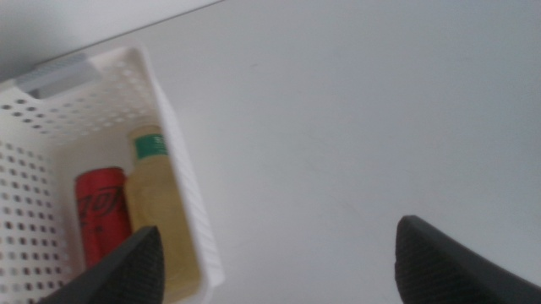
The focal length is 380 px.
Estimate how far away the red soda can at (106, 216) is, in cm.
38.8
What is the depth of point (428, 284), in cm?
9.8
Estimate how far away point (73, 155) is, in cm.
48.5
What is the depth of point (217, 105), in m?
0.512
